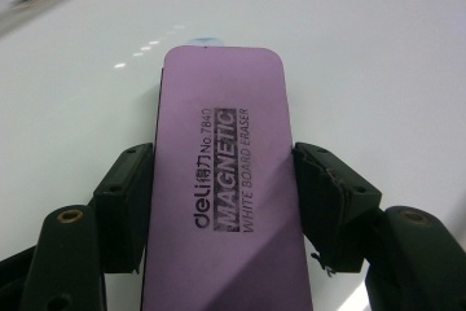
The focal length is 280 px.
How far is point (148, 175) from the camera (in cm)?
8.4
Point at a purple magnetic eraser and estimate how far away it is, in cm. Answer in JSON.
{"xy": [225, 263], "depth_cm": 7.8}
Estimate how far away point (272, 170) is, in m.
0.09
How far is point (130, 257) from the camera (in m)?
0.07
